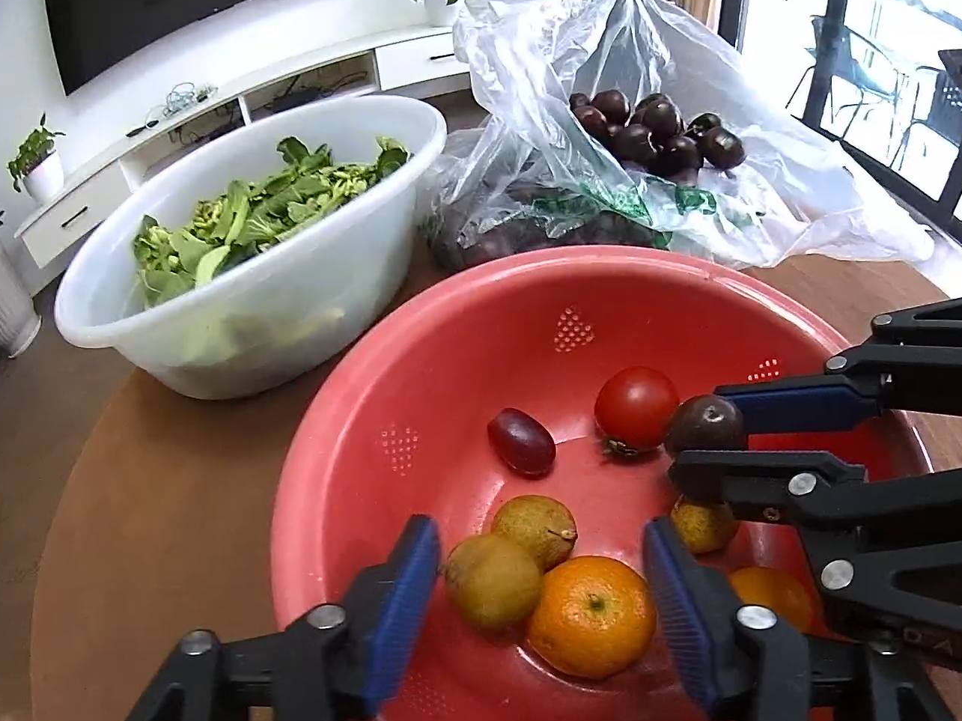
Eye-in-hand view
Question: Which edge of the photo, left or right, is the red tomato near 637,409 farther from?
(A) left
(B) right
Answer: (A)

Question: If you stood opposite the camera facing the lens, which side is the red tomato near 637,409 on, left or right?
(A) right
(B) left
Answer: (B)

